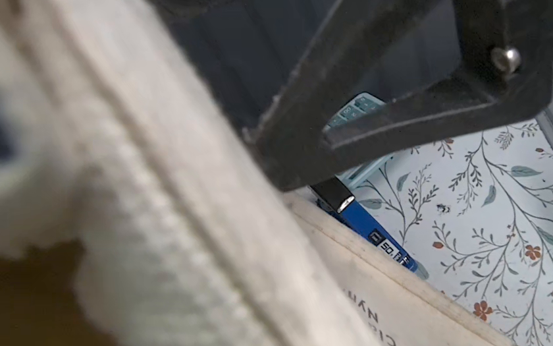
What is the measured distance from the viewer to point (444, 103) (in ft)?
0.34

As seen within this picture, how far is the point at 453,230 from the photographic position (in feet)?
1.46

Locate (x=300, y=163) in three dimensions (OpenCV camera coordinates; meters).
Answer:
(0.006, -0.002, 0.100)

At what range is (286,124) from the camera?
0.09 m

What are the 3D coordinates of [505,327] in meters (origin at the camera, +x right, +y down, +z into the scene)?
(0.213, 0.135, 0.366)

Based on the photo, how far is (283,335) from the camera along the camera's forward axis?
0.06 metres

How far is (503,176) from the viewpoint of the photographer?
0.46 m

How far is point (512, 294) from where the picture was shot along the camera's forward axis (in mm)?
380

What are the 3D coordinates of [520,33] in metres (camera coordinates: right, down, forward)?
(0.052, -0.028, 0.089)

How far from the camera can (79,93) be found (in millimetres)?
56

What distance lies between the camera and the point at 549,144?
45.2cm

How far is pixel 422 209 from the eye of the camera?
478 mm
